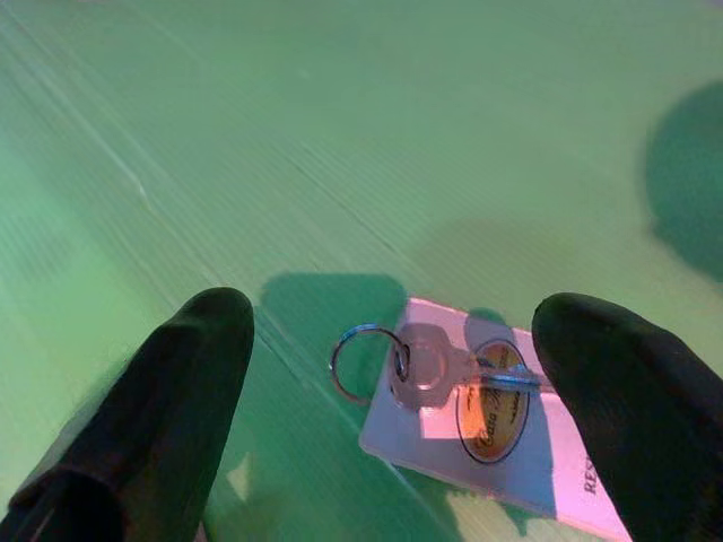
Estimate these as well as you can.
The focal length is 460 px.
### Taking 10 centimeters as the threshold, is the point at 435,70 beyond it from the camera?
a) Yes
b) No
a

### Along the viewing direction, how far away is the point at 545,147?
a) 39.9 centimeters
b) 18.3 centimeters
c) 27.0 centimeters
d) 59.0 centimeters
b

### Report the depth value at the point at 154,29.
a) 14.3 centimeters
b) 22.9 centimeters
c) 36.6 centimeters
b

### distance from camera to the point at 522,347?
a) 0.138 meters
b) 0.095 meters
a

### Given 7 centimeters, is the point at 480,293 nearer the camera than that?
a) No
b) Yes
a

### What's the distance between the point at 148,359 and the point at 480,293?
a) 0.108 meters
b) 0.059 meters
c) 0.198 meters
a

